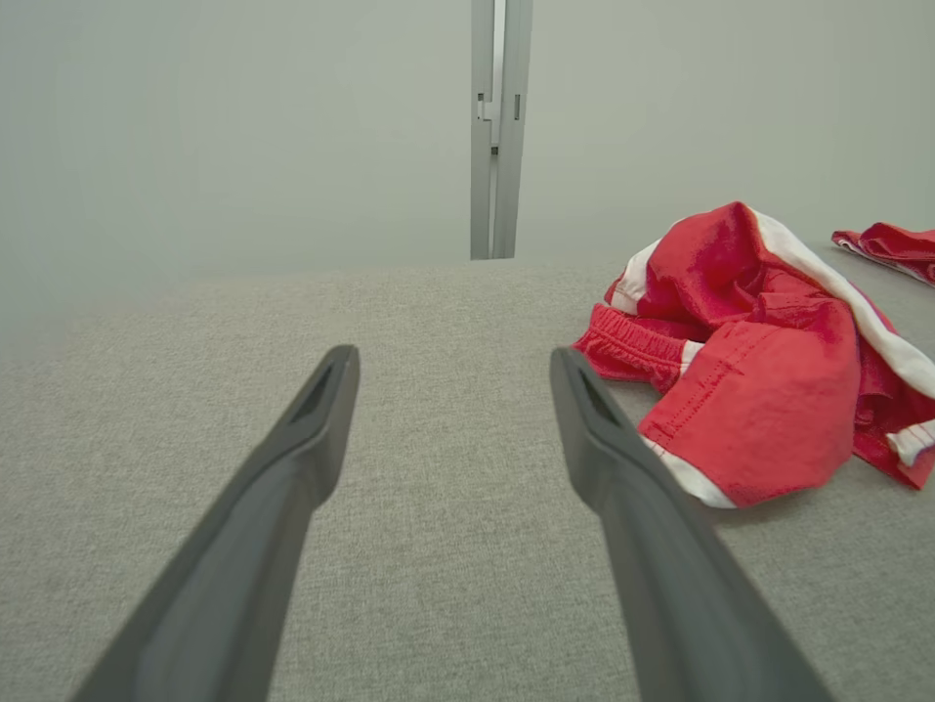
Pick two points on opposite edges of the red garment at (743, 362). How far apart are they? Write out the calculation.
Real span ≈ 16.6 cm
Edge pixels: (634, 256), (844, 461)
Span in the image = √((844 − 634)² + (461 − 256)²) = 293 px
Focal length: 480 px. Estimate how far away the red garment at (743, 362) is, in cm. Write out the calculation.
Distance from the camera = focal length × real span ÷ span in the image = 480 × 16.6 ÷ 293 = 27.2 cm
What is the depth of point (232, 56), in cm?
64.0
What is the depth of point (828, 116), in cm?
77.4
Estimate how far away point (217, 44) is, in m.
0.63
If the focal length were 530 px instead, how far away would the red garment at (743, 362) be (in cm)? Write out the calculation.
Distance from the camera = focal length × real span ÷ span in the image = 530 × 16.6 ÷ 293 = 30.0 cm
